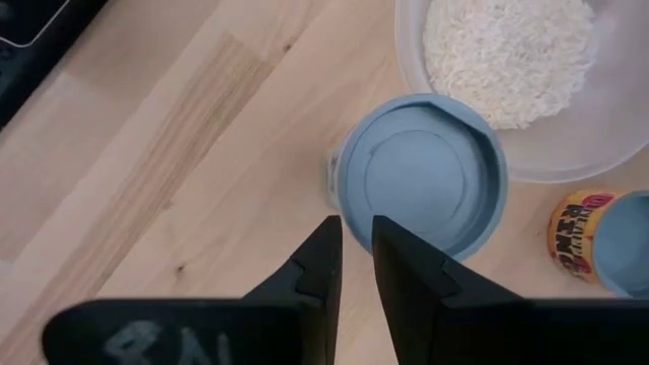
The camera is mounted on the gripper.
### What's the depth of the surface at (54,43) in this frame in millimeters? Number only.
170

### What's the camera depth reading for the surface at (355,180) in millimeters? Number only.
115

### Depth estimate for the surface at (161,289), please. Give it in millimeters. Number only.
187

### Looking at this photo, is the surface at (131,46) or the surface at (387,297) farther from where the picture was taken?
surface at (131,46)

